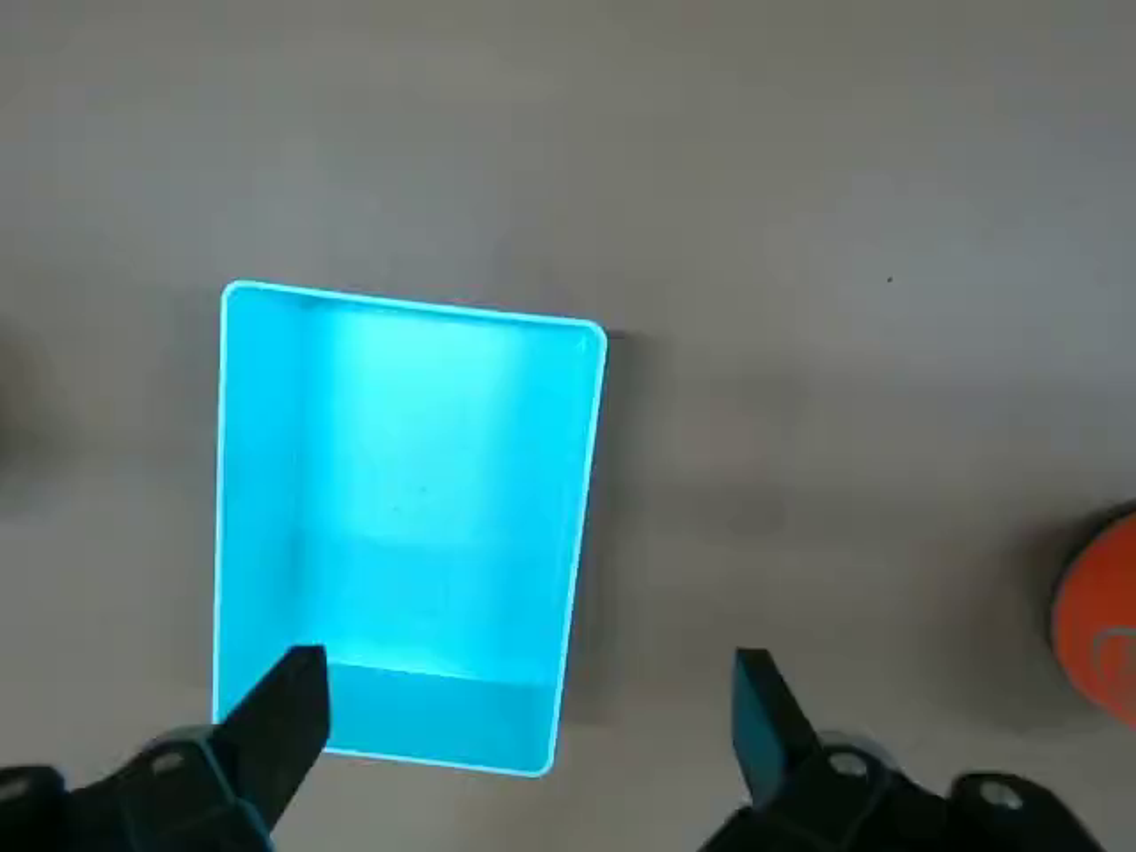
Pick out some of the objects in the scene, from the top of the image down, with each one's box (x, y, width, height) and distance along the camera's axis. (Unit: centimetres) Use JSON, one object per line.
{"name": "blue plastic bin", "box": [213, 282, 392, 494], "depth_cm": 54.8}
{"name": "orange round object", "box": [1049, 506, 87, 220], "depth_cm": 51.3}

